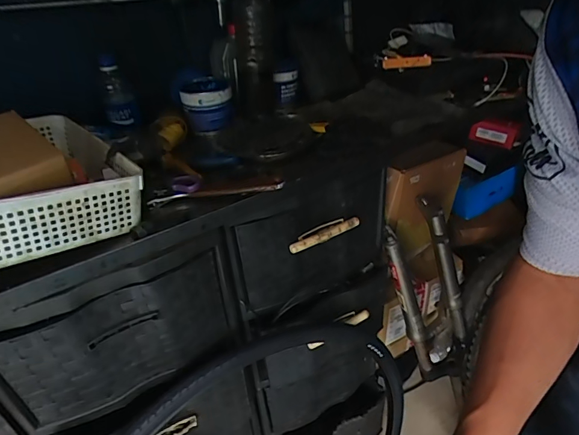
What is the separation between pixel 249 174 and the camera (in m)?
0.67

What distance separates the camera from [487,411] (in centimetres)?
39.8

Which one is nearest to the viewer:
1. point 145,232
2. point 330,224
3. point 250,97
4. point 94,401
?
point 145,232

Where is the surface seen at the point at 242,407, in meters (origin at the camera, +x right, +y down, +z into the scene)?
(-0.087, 0.351, 0.749)

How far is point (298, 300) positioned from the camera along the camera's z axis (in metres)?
0.72

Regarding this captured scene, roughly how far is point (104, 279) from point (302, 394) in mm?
595

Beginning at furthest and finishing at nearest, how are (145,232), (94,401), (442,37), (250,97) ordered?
(442,37) → (250,97) → (94,401) → (145,232)

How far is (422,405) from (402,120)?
855 mm

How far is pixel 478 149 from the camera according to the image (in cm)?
103.4

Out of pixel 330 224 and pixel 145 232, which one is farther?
pixel 330 224

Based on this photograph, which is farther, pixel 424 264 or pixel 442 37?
pixel 424 264

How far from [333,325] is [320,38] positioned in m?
0.64

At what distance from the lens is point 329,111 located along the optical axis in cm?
85.9

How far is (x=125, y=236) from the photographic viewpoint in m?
0.54

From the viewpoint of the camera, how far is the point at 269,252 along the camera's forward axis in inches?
26.93

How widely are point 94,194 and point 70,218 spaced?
40 mm

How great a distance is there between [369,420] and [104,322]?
2.448 feet

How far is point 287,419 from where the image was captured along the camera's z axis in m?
0.94

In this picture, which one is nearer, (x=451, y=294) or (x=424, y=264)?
(x=451, y=294)

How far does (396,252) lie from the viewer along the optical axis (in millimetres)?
829

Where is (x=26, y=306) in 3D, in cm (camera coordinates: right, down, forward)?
(-30.2, 10.3, 46.6)

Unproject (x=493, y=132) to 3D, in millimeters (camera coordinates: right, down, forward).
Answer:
(542, -224, 1074)

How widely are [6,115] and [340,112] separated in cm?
58.6
